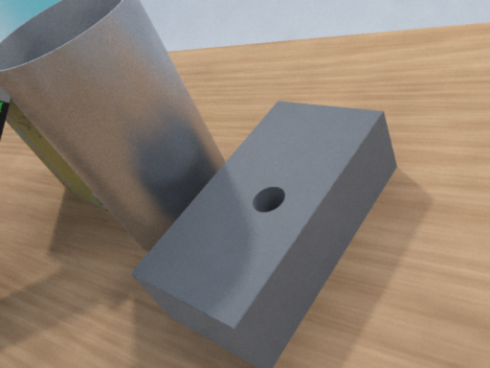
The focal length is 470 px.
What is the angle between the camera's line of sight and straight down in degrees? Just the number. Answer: 51
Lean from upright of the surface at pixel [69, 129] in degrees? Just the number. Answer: 1
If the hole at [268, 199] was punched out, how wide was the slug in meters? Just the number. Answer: 0.021
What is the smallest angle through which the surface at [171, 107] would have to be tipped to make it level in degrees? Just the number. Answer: 89
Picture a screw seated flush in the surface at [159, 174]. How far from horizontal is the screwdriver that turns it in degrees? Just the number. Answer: 1
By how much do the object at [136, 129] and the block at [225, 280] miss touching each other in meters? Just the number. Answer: 0.012
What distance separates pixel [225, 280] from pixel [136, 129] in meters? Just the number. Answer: 0.107
